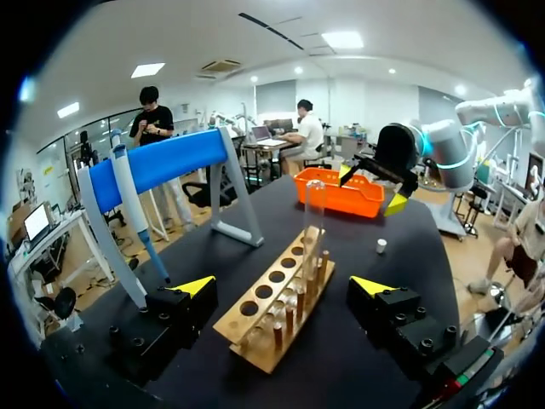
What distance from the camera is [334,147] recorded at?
381.6 centimetres

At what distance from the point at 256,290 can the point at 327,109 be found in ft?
18.338

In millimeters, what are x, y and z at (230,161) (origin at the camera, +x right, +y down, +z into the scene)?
(-104, -105, 345)

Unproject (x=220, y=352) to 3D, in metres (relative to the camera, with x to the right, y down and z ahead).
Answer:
(-0.089, 0.204, 0.196)

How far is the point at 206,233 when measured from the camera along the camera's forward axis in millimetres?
472

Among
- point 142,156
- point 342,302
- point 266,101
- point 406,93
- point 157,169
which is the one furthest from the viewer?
point 266,101

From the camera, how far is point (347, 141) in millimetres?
3461

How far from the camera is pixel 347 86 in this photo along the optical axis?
390.9cm

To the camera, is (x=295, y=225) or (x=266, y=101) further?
(x=266, y=101)

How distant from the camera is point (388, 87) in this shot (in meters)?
3.358

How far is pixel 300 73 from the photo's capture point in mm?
3903

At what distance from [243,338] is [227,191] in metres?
1.349

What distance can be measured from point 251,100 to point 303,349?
22.695 feet

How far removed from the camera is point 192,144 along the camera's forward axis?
0.274m

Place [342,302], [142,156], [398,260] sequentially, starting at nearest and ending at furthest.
[142,156]
[342,302]
[398,260]

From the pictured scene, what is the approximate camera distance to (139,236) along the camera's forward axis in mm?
186

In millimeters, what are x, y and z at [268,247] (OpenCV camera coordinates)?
(-30, 80, 418)

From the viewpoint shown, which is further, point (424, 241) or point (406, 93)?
point (406, 93)

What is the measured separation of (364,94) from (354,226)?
16.809 feet

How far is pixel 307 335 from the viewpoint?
22.6 cm

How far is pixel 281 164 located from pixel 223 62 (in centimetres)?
276.8

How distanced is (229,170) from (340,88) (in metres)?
5.351

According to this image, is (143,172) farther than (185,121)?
No
